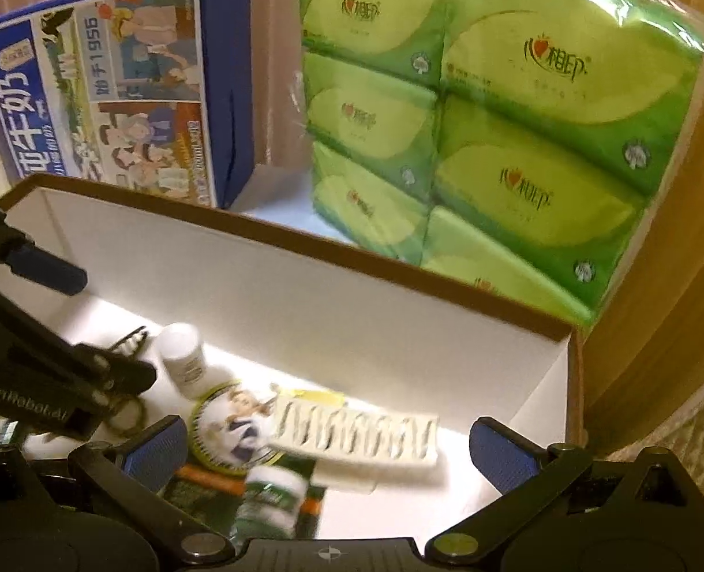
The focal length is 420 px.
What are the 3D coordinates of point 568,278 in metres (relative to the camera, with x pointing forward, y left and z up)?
(0.228, -0.125, 0.006)

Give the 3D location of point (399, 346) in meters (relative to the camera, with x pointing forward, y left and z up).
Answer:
(0.217, -0.024, -0.030)

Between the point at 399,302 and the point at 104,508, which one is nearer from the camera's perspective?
the point at 104,508

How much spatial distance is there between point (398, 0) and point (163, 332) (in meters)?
0.24

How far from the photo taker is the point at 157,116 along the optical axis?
32.2 centimetres

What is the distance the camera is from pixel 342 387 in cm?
25.9

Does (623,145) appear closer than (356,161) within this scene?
Yes

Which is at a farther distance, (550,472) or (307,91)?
(307,91)

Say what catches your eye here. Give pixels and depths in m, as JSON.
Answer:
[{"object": "white slotted rack", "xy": [359, 430], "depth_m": 0.204}]

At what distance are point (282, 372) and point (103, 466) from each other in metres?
0.20

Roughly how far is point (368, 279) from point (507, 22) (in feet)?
0.48

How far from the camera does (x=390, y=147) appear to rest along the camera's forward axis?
0.938 ft

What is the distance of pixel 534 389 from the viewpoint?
0.20 metres

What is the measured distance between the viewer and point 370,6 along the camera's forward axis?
8.96 inches

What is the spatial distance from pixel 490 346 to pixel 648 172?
0.371 ft

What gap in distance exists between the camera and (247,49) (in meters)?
0.35

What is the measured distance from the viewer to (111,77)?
0.30m

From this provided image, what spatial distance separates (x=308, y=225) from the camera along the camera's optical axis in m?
0.40
